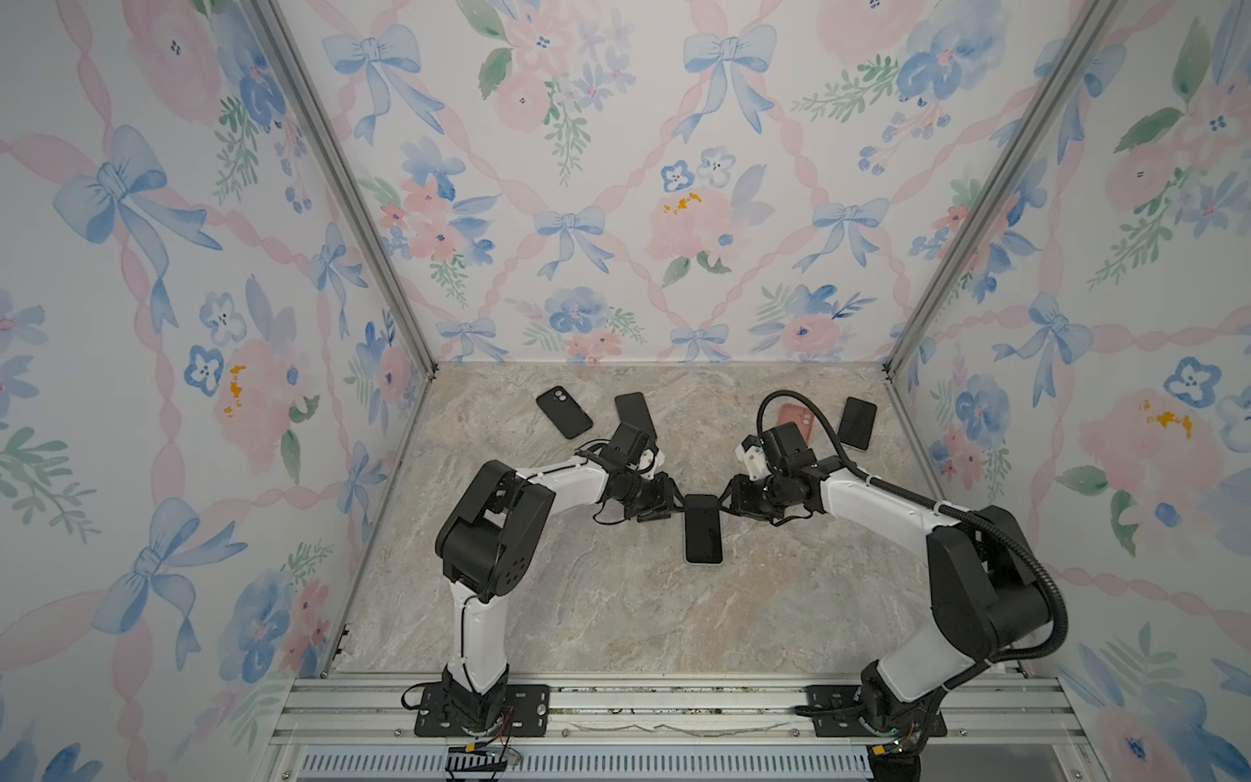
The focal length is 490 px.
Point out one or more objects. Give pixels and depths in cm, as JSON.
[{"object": "phone with pink edge", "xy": [627, 405], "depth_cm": 115.6}, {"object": "black phone", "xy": [855, 426], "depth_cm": 111.5}, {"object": "aluminium rail frame", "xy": [601, 728], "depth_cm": 74.6}]
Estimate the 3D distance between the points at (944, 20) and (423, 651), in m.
1.289
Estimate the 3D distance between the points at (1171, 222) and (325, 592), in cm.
137.4
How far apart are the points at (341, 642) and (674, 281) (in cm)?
94.2
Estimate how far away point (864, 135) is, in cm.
85.5
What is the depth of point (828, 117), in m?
0.836
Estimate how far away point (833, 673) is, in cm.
80.5
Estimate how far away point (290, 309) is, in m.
0.770
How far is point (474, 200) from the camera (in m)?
0.944
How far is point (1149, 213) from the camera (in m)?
0.650
